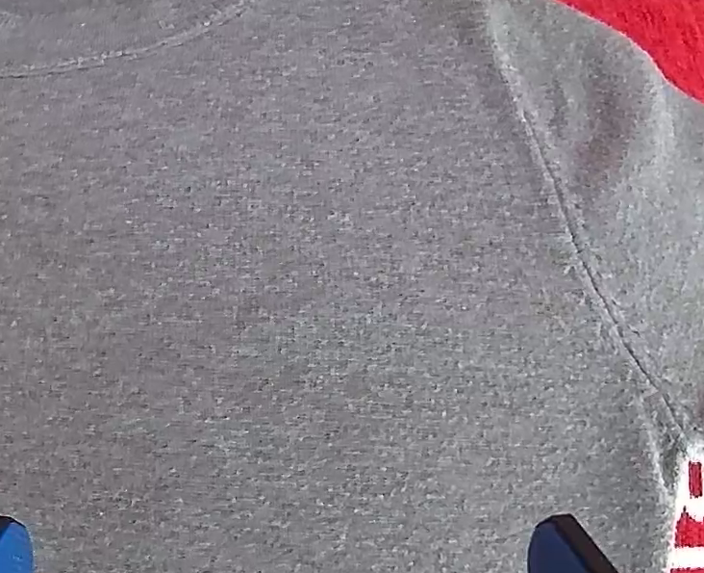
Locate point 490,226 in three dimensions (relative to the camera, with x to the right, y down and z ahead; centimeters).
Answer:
(4.7, -2.0, 19.5)

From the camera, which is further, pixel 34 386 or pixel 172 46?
pixel 172 46

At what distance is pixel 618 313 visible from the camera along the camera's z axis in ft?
0.624

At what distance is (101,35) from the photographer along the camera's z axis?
0.672 ft

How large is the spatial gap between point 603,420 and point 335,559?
0.316ft

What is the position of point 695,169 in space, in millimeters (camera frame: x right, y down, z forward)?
(146, -52, 217)

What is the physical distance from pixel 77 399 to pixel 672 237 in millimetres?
217

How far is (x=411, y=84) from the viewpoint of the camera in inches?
8.28

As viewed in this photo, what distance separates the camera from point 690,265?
0.201 m

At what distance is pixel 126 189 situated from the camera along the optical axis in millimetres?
185

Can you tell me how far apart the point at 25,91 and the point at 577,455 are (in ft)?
0.768

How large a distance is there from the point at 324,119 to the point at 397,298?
6.8 cm

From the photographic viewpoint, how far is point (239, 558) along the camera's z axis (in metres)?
0.153

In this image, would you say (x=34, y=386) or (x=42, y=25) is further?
(x=42, y=25)

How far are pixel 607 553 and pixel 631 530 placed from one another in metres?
0.011

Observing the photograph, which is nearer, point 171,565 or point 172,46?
point 171,565

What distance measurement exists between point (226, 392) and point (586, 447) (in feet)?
0.376

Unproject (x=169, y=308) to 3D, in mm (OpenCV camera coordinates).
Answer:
(-55, 6, 174)

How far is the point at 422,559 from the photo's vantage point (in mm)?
159

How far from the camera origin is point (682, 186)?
0.695 feet

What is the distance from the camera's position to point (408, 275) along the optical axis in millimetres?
186
